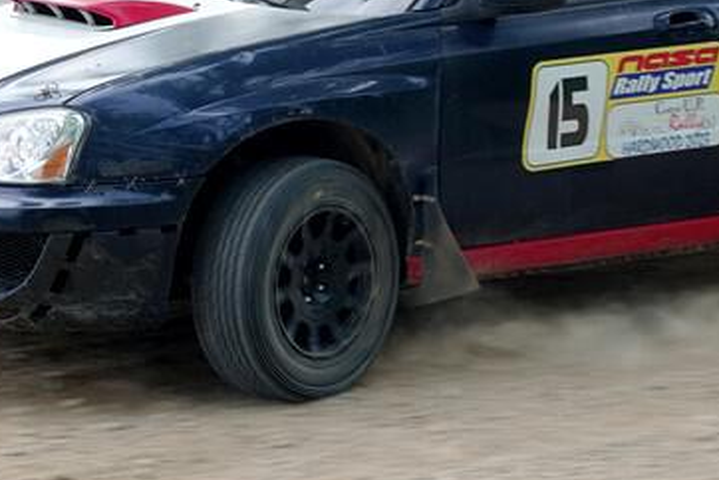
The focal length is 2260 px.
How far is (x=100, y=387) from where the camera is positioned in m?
6.32

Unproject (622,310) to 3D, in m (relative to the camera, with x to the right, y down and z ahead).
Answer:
(0.85, 0.23, 7.30)

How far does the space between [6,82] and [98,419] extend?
3.05 feet

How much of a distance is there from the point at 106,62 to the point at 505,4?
1.11 m

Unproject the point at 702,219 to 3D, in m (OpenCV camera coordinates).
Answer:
(1.03, -0.06, 6.79)

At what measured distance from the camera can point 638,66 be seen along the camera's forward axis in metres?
6.53

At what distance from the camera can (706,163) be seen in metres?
6.72

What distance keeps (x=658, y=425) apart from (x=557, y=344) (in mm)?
878

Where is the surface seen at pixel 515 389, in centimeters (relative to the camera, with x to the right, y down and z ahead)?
(44, 42, 640)

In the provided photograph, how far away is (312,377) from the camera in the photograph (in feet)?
20.1

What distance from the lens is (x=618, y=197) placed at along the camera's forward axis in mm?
6597

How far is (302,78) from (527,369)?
1.19m

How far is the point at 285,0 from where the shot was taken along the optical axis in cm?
646

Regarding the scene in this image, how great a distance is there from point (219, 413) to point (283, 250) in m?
0.48

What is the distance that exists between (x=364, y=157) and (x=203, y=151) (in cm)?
59

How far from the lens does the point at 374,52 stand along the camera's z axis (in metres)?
6.15

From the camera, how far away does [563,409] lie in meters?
6.21

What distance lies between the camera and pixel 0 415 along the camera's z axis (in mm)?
6061
